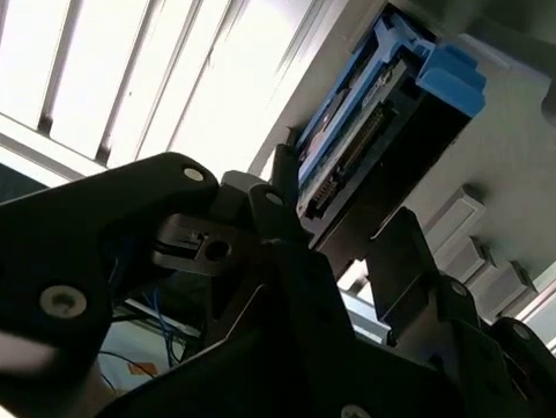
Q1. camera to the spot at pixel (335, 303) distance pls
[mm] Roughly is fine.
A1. 85 millimeters

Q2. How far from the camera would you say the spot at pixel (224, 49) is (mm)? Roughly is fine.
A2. 270 millimeters

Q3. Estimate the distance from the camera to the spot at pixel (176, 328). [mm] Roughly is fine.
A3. 1148 millimeters

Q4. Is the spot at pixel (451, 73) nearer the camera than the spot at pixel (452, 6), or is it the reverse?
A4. The spot at pixel (451, 73)

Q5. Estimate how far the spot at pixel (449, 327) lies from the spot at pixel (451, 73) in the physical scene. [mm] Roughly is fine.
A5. 58 millimeters

